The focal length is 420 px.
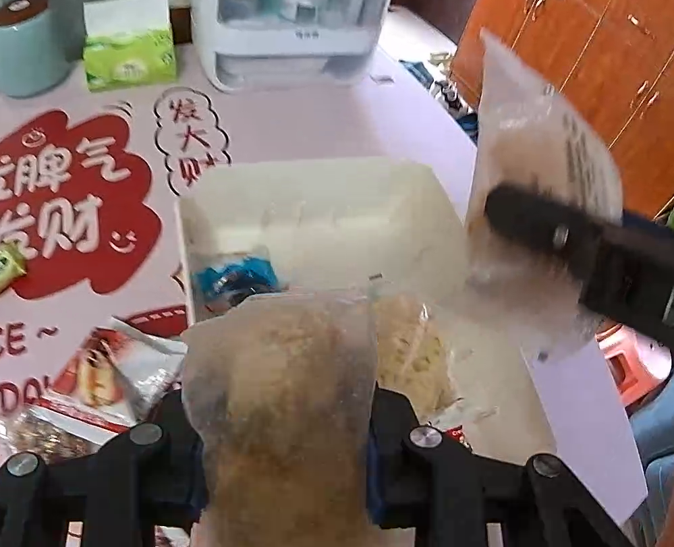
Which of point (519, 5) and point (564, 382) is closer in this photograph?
point (564, 382)

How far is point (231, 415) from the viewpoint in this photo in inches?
3.77

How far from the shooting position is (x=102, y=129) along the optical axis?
1.413 feet

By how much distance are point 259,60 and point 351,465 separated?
521 millimetres

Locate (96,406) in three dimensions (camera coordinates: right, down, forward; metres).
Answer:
(-0.159, 0.093, 0.237)

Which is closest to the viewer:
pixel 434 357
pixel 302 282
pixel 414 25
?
pixel 434 357

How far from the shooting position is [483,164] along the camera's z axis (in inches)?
5.53

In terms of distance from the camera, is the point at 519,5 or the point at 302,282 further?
the point at 519,5

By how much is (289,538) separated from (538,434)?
0.264 meters

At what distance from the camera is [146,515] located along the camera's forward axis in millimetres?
62

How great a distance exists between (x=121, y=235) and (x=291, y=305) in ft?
1.069

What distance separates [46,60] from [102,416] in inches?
19.47

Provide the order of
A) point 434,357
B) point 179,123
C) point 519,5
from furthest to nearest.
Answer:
point 519,5 → point 179,123 → point 434,357

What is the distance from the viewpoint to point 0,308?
0.288 metres

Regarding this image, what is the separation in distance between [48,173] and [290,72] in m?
0.349

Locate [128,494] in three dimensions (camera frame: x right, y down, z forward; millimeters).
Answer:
(-36, 41, 60)

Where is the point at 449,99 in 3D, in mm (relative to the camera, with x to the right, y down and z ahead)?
(591, -861, 1913)

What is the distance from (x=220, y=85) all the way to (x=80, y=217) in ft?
0.862

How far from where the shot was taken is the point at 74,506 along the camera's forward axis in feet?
0.203

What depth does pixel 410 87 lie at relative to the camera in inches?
25.05

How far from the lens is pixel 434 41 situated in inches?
96.37

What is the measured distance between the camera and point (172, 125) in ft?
1.513
